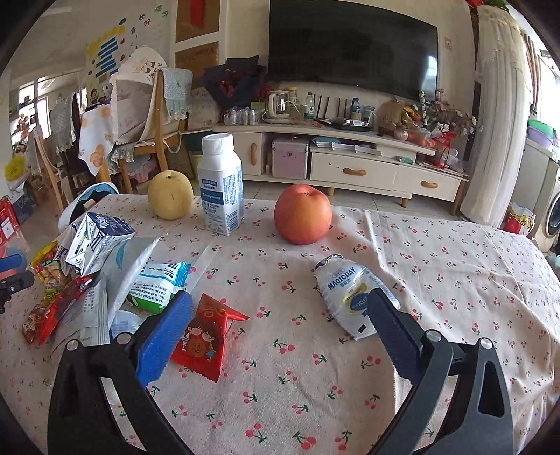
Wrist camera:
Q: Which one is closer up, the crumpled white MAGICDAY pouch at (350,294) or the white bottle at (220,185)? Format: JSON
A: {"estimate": "crumpled white MAGICDAY pouch"}
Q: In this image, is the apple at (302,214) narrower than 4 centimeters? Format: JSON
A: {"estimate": false}
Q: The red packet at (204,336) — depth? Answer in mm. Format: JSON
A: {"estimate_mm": 155}
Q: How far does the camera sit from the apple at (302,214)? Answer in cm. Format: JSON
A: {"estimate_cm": 26.0}
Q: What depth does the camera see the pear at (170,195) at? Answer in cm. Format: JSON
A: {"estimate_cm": 29.9}
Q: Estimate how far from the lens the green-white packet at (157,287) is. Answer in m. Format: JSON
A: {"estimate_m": 0.191}
